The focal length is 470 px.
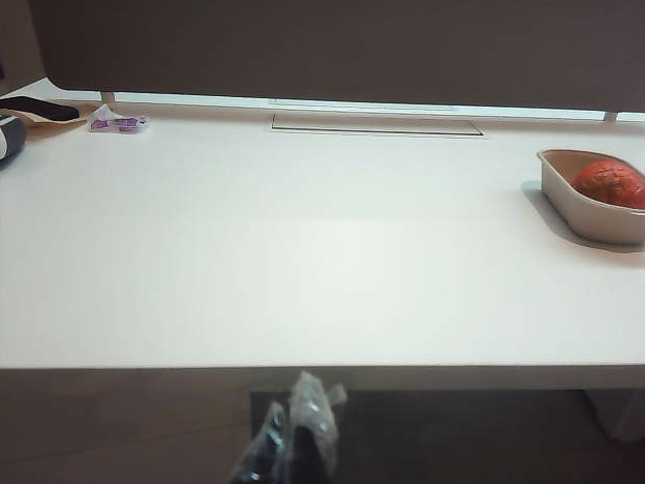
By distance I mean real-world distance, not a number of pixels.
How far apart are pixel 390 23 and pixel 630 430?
1.10 meters

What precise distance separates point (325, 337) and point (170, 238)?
20.6 centimetres

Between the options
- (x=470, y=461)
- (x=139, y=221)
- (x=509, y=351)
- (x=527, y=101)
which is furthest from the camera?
(x=470, y=461)

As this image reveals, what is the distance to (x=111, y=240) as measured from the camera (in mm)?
456

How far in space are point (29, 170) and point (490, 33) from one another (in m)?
0.77

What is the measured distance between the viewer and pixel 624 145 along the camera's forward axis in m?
0.81

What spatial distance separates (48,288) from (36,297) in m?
0.01

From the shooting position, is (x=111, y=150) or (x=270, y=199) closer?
(x=270, y=199)

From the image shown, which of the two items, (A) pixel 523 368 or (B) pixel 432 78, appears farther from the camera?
(B) pixel 432 78

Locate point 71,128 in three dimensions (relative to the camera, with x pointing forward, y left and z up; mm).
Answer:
(748, 392, 177)

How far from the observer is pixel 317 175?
62.7 cm

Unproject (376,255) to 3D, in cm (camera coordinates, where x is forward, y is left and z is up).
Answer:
(45.1, -5.3, -1.4)

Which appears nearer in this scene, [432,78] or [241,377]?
[241,377]

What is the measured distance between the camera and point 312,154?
69.7 cm

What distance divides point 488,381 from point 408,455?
34.74 inches

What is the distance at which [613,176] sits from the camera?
47.8cm

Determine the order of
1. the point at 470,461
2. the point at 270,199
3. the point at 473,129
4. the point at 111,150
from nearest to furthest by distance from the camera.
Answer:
1. the point at 270,199
2. the point at 111,150
3. the point at 473,129
4. the point at 470,461

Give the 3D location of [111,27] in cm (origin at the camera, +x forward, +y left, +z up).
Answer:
(82.0, 36.3, 36.9)

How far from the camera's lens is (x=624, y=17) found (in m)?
0.84

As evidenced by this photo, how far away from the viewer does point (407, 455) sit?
1.11 meters

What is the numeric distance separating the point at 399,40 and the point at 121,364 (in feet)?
2.43

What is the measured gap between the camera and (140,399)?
319 mm

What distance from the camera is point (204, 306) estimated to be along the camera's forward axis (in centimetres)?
37.3
